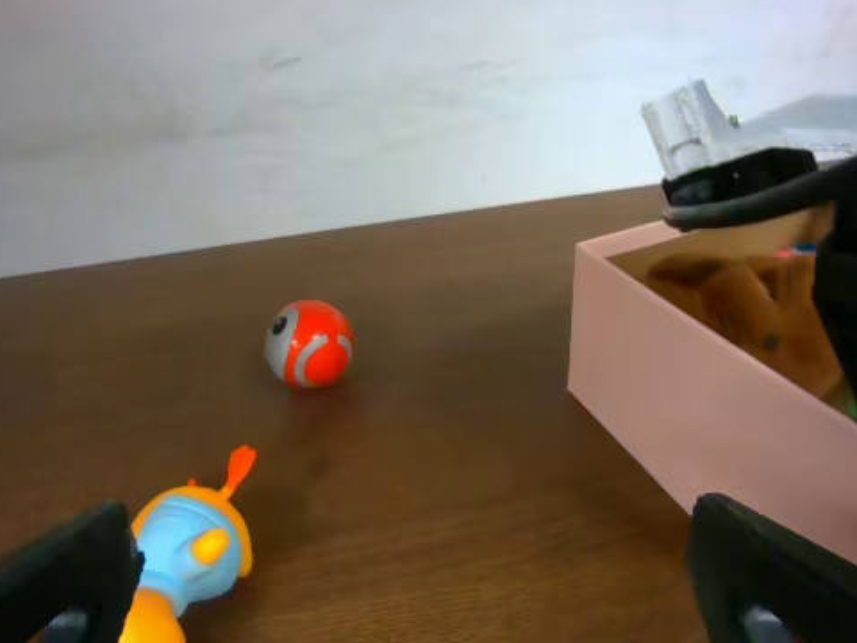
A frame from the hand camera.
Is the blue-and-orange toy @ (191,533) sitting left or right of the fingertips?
left
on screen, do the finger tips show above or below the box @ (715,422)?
Below.
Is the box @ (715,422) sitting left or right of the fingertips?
right
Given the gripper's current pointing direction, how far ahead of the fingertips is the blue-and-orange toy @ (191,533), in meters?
0.109
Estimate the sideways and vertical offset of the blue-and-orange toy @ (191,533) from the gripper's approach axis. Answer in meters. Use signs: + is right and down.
-0.097, 0.115
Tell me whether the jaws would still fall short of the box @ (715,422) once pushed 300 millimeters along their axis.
No.
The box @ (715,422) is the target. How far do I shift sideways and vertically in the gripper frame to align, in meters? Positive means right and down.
0.128, 0.077
